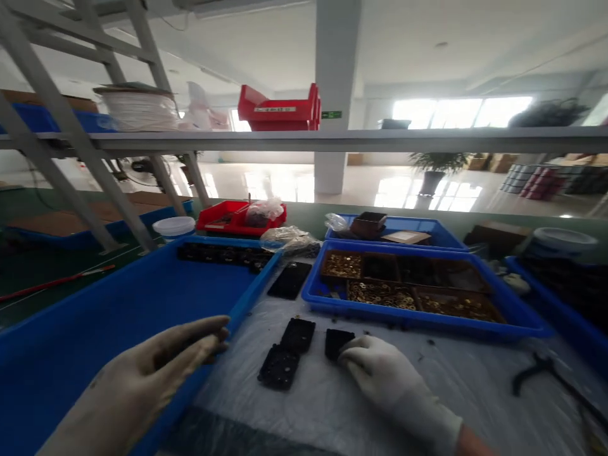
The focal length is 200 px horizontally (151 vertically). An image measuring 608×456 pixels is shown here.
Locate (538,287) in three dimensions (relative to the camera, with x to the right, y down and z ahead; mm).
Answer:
(529, 176, 424)

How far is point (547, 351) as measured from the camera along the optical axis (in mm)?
347

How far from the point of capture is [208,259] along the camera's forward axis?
0.667m

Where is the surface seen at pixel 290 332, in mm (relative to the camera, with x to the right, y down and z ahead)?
(-25, 269, 388)

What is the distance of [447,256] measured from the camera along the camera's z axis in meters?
0.570

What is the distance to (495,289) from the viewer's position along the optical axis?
43.8 cm

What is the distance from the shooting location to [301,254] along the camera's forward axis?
66.4 centimetres

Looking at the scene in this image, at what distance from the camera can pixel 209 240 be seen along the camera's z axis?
27.37 inches

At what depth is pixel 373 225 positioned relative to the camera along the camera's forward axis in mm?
749

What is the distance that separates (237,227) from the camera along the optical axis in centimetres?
80.3

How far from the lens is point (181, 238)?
2.294 ft

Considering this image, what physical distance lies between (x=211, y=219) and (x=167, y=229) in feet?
0.634

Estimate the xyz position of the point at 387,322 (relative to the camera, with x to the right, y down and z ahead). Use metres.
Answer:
(0.178, 0.265, 0.413)
